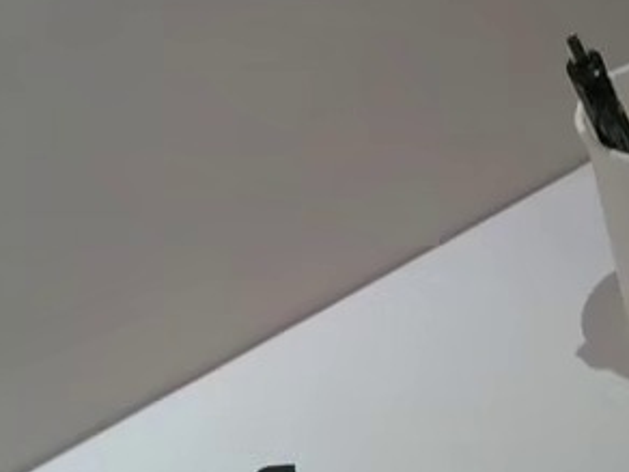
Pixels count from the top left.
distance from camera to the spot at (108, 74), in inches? approximately 13.7 inches
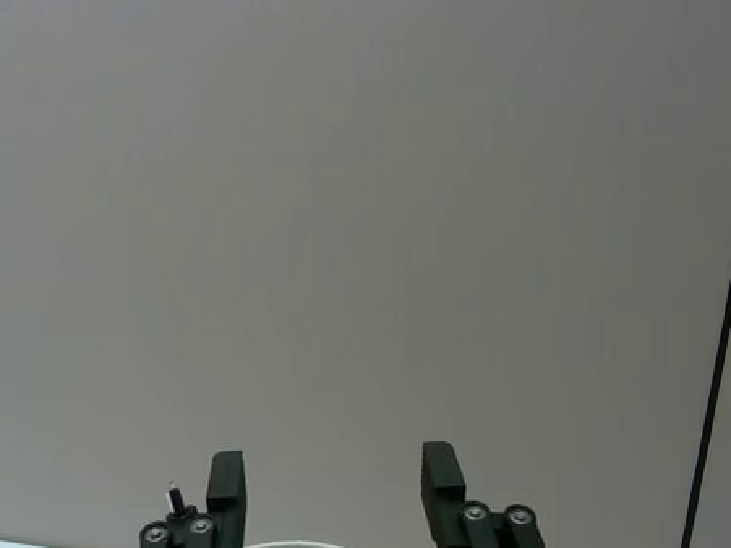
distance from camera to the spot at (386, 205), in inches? approximately 13.3 inches
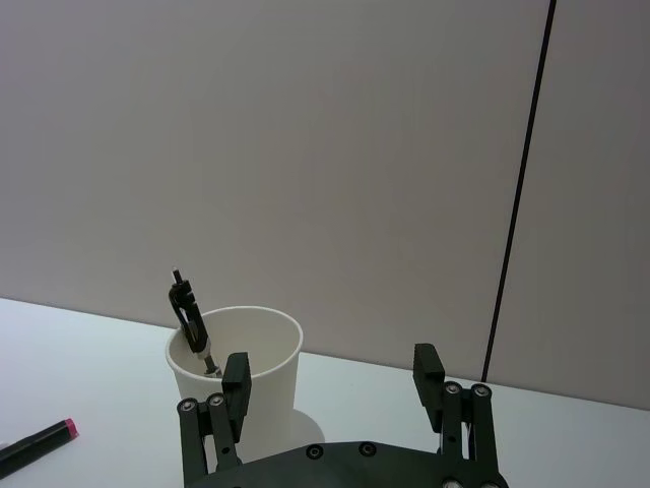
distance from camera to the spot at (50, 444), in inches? approximately 12.3 inches
